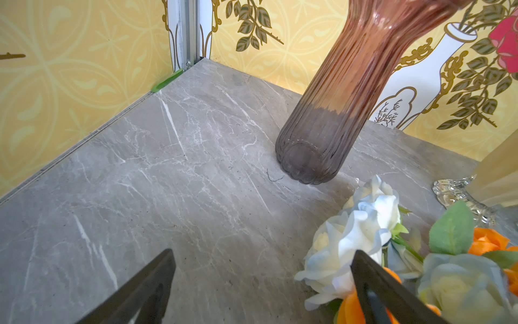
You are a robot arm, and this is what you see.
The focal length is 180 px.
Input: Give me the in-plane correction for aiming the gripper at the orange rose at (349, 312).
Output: Shift it 6.3 centimeters right and 6.2 centimeters down.
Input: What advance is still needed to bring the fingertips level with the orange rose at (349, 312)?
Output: The orange rose at (349, 312) is 0.5 centimeters ahead.
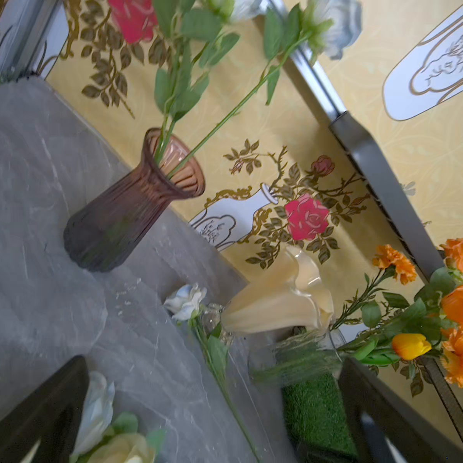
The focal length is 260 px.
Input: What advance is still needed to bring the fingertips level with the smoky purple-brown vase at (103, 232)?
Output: The smoky purple-brown vase at (103, 232) is 24.8 centimeters ahead.
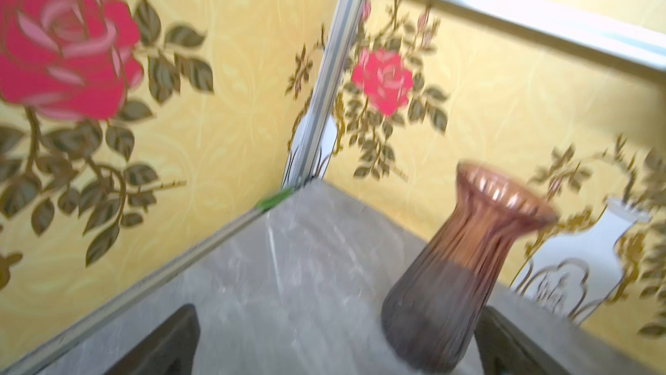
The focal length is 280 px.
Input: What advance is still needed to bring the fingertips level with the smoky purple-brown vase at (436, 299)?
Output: The smoky purple-brown vase at (436, 299) is 14.4 centimeters ahead.
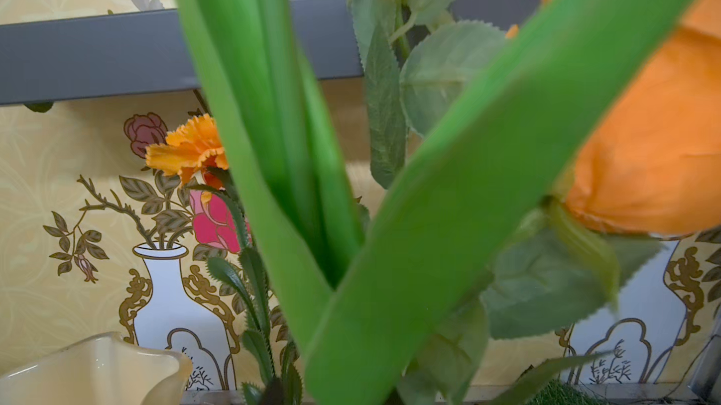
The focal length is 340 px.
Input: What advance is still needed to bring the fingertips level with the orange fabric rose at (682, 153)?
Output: The orange fabric rose at (682, 153) is 1.2 centimeters ahead.
